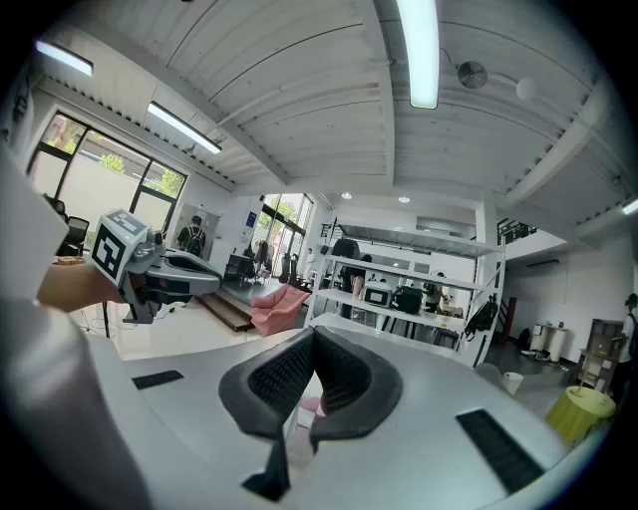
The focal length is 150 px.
Query: How much greater is the camera distance to the spot at pixel column 218, row 141 than to the spot at pixel column 286, row 119 in m? Digits only.
Result: 0.52
Query: Tell me if the spot at pixel column 196, row 197 is beyond 5.2 meters from the camera.
Result: No
Query: The spot at pixel column 218, row 141 from the spot at pixel column 196, row 197, distance in m? Digits only.
Result: 1.62
Query: The spot at pixel column 253, row 155 is how far from the camera in m? Digits only.
Result: 2.05
Query: What distance separates the spot at pixel column 284, row 278 from the camera in m? Digits only.
Result: 3.78
Query: Pick the nearer of the spot at pixel column 302, row 183 and the spot at pixel column 266, row 128.
Result: spot at pixel column 266, row 128
Query: Roughly how far is the spot at pixel column 253, row 155 from the spot at pixel column 286, row 119 in the actual scene in m? Digits only.
Result: 0.88
